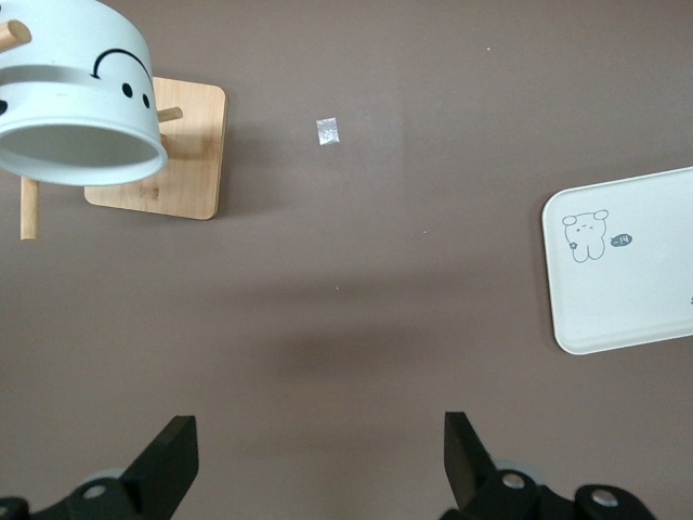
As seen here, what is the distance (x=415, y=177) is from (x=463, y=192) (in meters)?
0.07

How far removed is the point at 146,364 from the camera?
55.3cm

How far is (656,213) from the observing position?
534mm

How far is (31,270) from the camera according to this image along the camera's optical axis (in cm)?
53.3

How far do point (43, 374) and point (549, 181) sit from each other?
705 mm

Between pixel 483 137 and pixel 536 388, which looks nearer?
pixel 483 137

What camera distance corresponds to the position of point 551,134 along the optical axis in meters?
0.52

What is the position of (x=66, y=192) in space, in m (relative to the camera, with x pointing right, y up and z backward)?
(-0.354, 0.091, -0.520)

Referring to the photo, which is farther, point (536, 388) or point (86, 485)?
point (536, 388)

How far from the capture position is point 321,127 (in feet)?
1.68

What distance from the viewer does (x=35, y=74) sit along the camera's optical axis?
22.2cm

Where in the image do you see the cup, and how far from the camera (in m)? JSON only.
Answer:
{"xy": [76, 107], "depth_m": 0.225}

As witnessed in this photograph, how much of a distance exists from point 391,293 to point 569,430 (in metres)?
0.32

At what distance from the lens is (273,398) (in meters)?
0.56

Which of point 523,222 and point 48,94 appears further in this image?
point 523,222

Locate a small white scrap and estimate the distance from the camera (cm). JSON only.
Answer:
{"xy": [327, 130], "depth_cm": 51.4}

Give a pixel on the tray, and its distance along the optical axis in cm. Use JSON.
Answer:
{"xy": [638, 304], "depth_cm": 55.0}

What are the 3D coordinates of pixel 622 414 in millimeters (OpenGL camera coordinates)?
(375, -206, -573)

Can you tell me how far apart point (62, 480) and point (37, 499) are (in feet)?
0.14

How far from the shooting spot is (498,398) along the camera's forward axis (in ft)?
1.86
